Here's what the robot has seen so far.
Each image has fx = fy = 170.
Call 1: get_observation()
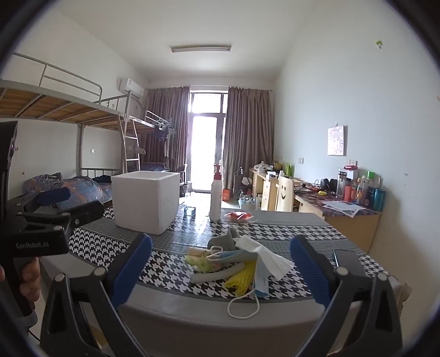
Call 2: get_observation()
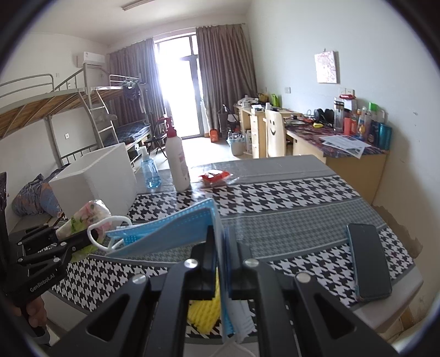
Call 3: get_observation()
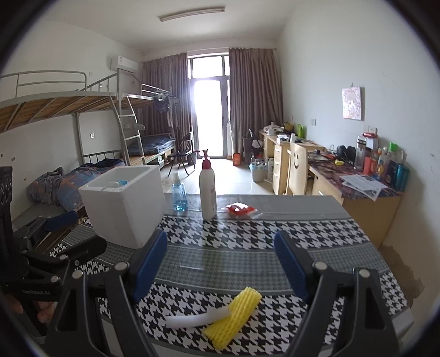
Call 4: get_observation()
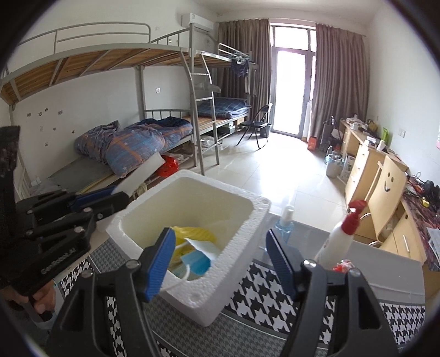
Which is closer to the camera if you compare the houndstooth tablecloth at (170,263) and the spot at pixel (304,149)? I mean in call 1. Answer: the houndstooth tablecloth at (170,263)
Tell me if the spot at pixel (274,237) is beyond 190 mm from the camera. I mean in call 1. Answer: yes
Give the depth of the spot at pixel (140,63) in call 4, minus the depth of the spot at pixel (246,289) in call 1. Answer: 1336 mm
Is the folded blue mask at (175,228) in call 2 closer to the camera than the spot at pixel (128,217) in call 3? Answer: yes
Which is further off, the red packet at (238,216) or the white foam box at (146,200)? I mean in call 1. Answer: the red packet
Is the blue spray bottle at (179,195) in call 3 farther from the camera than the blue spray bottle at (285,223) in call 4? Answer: yes
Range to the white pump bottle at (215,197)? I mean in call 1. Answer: 573 mm
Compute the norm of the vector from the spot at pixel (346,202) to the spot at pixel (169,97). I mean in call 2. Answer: 3962 mm
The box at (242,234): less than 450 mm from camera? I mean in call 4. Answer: yes
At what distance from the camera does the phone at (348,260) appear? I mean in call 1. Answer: 302 mm
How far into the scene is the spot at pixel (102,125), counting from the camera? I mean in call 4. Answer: 1680 mm
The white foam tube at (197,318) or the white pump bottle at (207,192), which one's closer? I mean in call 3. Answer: the white foam tube
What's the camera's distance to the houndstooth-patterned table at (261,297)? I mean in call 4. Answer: 250 mm
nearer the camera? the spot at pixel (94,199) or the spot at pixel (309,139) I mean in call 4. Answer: the spot at pixel (94,199)
